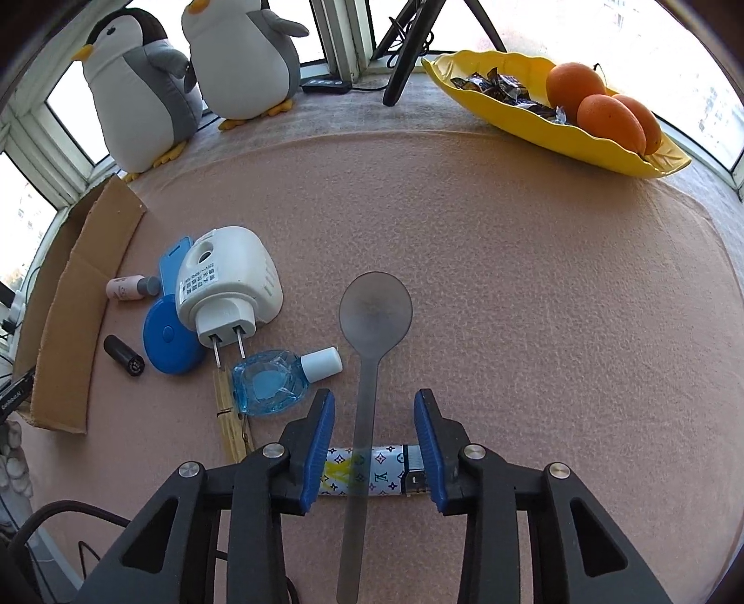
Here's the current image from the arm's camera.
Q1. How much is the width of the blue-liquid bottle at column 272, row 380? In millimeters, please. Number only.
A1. 27

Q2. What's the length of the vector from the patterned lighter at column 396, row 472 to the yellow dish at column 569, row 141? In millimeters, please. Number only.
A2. 233

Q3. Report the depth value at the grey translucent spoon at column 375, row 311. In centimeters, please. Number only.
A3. 14.5

